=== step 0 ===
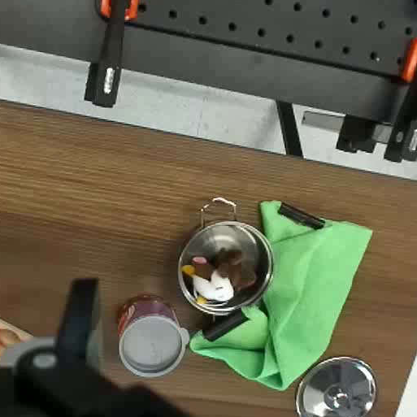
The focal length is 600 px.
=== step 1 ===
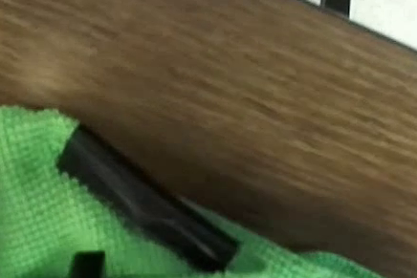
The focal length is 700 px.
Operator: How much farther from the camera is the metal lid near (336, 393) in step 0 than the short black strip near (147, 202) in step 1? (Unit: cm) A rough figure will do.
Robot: 51 centimeters
